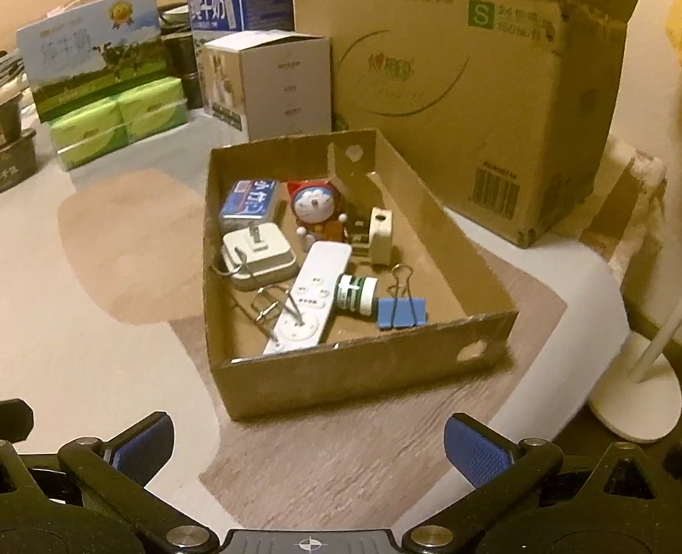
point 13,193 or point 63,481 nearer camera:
Point 63,481.
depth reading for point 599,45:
340 mm.
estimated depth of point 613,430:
697 mm.
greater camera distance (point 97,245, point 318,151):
Point 318,151.
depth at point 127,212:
496 mm.
